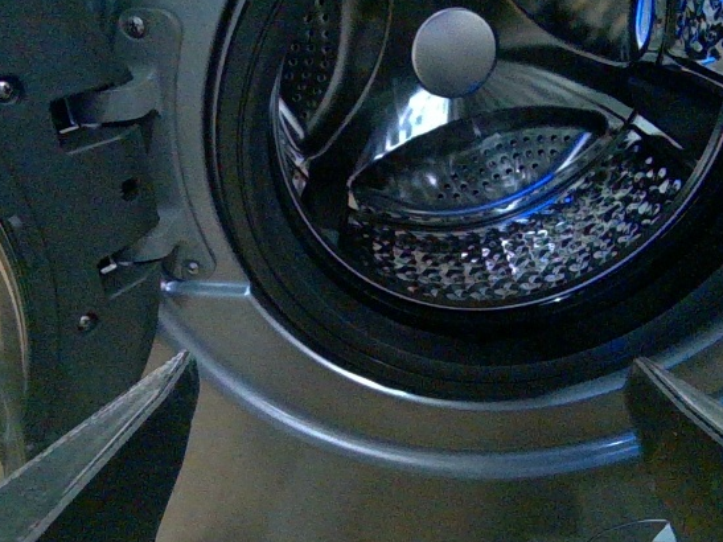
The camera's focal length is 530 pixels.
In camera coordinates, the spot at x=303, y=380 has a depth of 39 centimeters.
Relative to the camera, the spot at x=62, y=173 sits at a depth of 23 centimeters.
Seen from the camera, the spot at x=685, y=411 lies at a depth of 8 centimeters.
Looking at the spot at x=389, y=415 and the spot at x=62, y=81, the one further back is the spot at x=389, y=415.
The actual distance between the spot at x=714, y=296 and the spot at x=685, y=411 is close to 34 centimeters.
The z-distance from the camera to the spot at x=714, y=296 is 36 centimeters.
